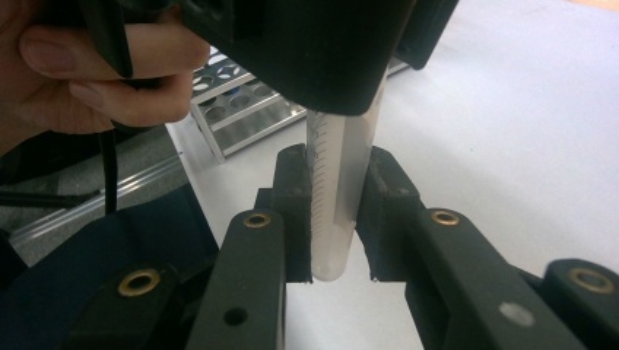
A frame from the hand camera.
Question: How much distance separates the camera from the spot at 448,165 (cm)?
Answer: 25.3

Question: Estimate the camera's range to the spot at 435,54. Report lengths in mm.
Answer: 356

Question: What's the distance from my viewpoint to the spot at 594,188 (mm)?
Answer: 220

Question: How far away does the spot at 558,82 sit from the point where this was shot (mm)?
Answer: 298

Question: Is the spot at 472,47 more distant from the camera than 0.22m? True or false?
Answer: True.

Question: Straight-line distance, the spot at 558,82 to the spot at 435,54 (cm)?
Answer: 12.0

